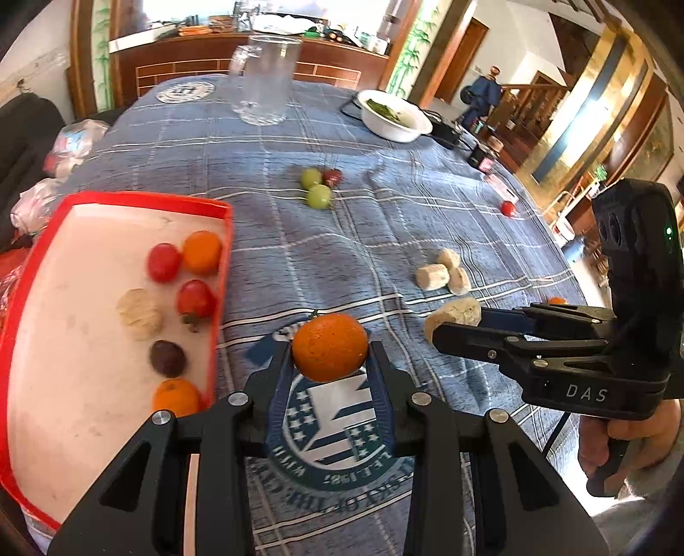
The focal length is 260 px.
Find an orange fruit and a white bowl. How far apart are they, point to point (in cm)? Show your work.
Orange fruit: at (331, 346), depth ≈ 10.6 cm
White bowl: at (417, 122), depth ≈ 43.6 cm
Difference across the image ≈ 38.4 cm
Depth difference = 43.6 − 10.6 = 33.0 cm
Total distance = √(difference across the image² + depth difference²) = √(38.4² + 33.0²) = 50.6 cm
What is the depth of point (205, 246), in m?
0.187
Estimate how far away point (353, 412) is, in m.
0.177
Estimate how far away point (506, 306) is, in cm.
28.2
